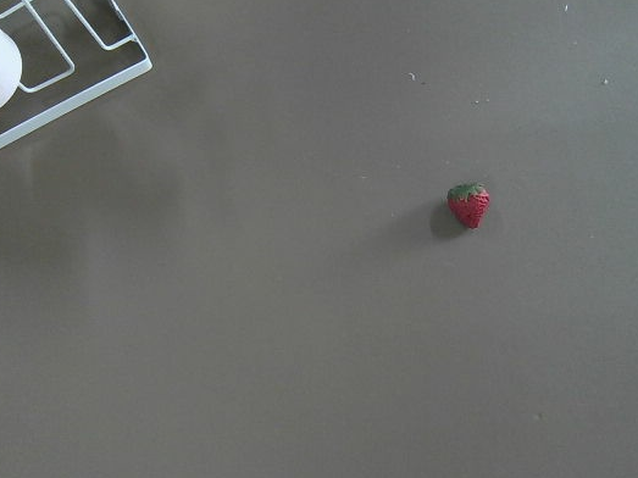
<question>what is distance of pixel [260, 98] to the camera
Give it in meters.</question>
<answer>0.491 meters, roughly.</answer>
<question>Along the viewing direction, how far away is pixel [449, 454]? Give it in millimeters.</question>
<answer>It's roughly 421 millimeters from the lens.</answer>
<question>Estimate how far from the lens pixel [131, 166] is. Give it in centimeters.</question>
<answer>That's 47.1 centimeters.</answer>
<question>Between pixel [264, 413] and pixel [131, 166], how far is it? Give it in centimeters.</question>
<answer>My estimate is 22.6 centimeters.</answer>
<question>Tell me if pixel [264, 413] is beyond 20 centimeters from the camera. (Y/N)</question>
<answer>Y</answer>
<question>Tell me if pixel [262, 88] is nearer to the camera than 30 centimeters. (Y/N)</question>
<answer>N</answer>
